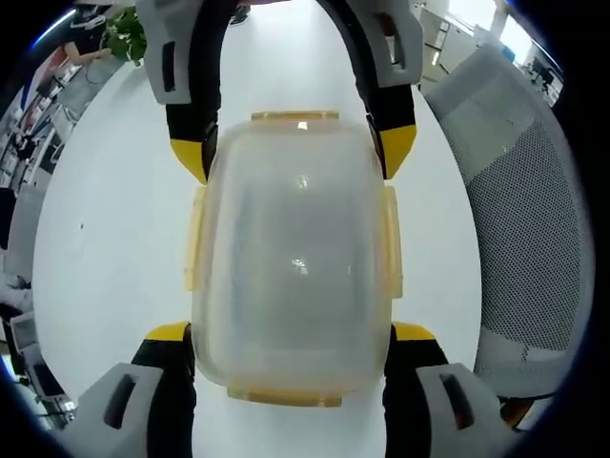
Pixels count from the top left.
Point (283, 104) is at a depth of 22 centimetres.
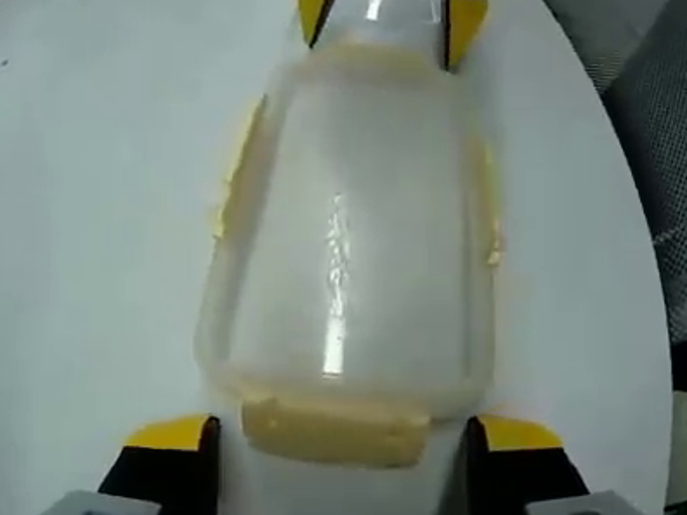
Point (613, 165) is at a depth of 17 centimetres.
